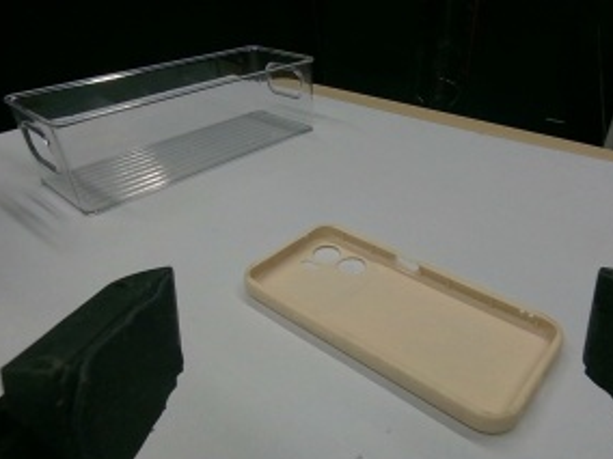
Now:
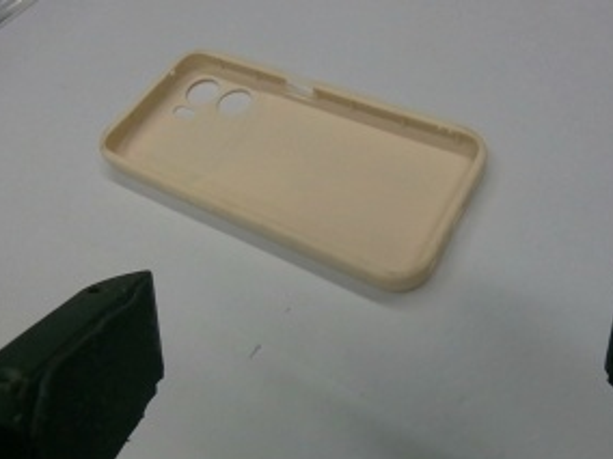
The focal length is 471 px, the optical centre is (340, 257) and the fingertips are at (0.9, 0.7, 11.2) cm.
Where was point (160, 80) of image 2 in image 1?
[297, 239]
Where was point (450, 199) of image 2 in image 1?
[533, 365]
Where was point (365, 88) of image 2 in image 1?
[458, 274]
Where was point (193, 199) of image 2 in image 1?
[317, 327]
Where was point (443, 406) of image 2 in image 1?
out of view
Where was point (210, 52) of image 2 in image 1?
[338, 227]
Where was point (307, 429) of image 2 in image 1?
out of view
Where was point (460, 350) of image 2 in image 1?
out of view
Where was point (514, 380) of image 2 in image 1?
out of view
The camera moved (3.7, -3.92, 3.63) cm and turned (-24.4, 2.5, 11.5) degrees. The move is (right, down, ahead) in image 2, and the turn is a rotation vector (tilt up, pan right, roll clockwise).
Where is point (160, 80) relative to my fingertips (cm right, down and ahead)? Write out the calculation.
In image 1: (297, 239)
Lens distortion: small
Corrected for the turn = (297, 239) rotated by (24.4, -2.5, -11.5) degrees = (245, 35)
Shift in x = 245 - 160 = 85 px
Pixels from centre = 245 - 340 = -95 px
Depth = (focal length * move right - pixels from centre * move ahead) / shift = (471 * 3.7 - (-95) * 3.63) / 85 = (1742.7 - (-344.85)) / 85 = 2087.55 / 85 = 24.6 cm
Right of the camera = (x - centre x) * depth / focal length = (160 - 340) * 24.6 / 471 = -9.4 cm
Down from the camera = (y - centre y) * depth / focal length = (80 - 257) * 24.6 / 471 = -9.2 cm
Offset = (right, down, depth) - fingertips = (-9.4, -9.2, 24.6) - (0.9, 0.7, 11.2) = (-10.3, -9.9, 13.4) cm
Between the fingers? no
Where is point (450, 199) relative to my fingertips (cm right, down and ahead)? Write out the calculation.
In image 1: (533, 365)
Lens distortion: small
Corrected for the turn = (533, 365) rotated by (24.4, -2.5, -11.5) degrees = (508, 124)
Shift in y = 124 - 199 = -75 px
Pixels from centre = 124 - 257 = -133 px
Depth = (focal length * move down - pixels from centre * move ahead) / shift = (471 * (-3.92) - (-133) * 3.63) / (-75) = (-1846.32 - (-482.79)) / (-75) = -1363.53 / (-75) = 18.2 cm
Right of the camera = (x - centre x) * depth / focal length = (450 - 340) * 18.2 / 471 = 4.3 cm
Down from the camera = (y - centre y) * depth / focal length = (199 - 257) * 18.2 / 471 = -2.2 cm
Offset = (right, down, depth) - fingertips = (4.3, -2.2, 18.2) - (0.9, 0.7, 11.2) = (3.4, -2.9, 7.0) cm
Between the fingers? no
